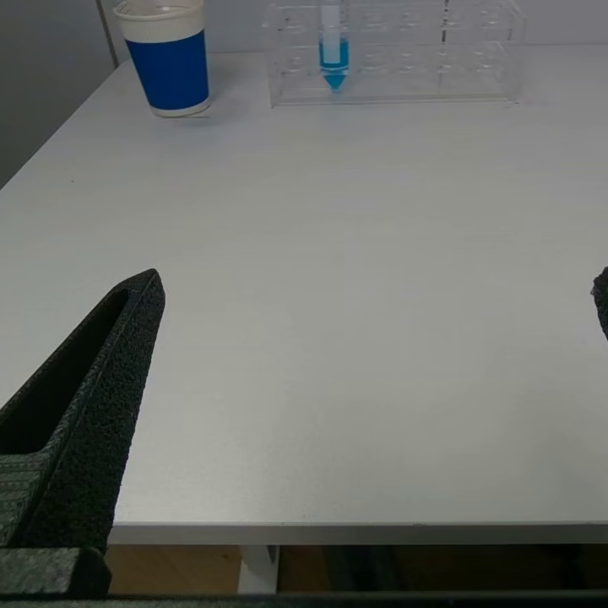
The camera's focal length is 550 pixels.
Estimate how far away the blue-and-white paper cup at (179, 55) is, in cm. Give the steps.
True span ~ 6.7 cm
Edges: (132, 59), (206, 54)
Apparent span = sqrt((206 - 132)**2 + (59 - 54)**2) = 74 px
Distance = focal length * true span / apparent span = 550 * 6.7 / 74 = 49.8 cm
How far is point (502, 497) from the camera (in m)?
0.226
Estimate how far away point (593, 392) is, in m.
0.266
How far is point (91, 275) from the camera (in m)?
0.352
